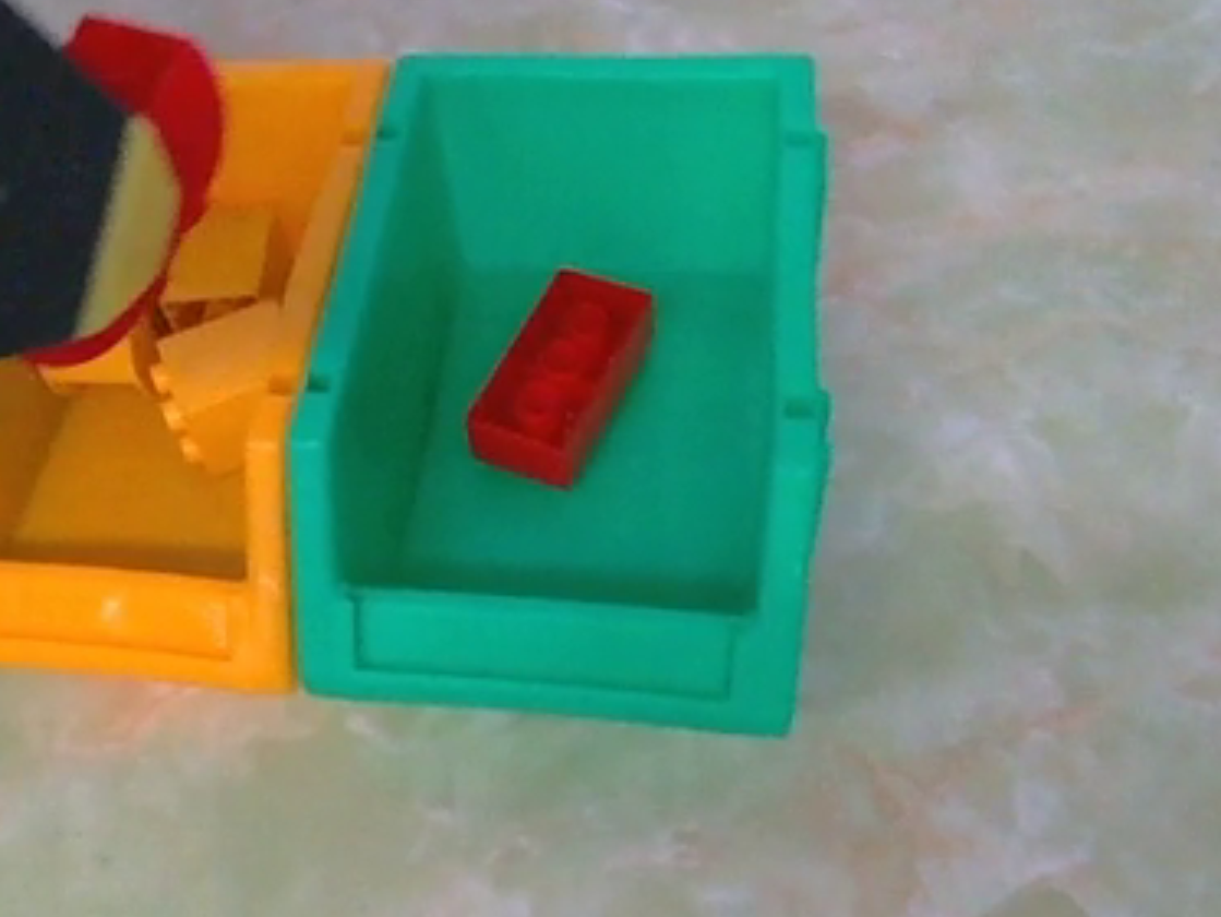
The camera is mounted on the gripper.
Perspective aside, which is smaller, the green container seen at (x=437, y=620) or the red lego seen at (x=561, y=381)?
Options: the green container | the red lego

the red lego

Which horizontal direction does the orange container seen at (x=37, y=522) take toward the red lego seen at (x=561, y=381) in this image, right or left?
Options: right | left

right

The orange container seen at (x=37, y=522) doesn't move. Which way, right or left, does the green container seen at (x=437, y=620) need to travel in the image to reach it?
Options: right | left

left

